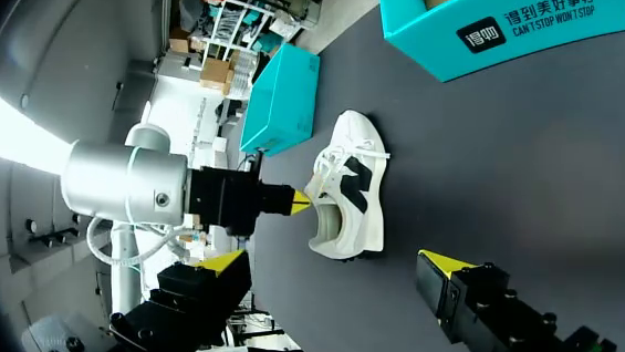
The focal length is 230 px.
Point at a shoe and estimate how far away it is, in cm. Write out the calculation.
Position in the image: (342, 189)
Opposite edges: (309, 182), (379, 187)
Apparent size = sqrt((379 - 309)^2 + (187 - 182)^2) = 70 px
True size ≈ 12.4 cm
Depth = focal length * true size / apparent size = 230 * 12.4 / 70 = 40.7 cm
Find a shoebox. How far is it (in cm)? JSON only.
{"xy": [459, 24], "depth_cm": 20.5}
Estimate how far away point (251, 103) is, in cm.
94.7
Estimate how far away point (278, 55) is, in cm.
72.1
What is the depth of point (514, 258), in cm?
20.6
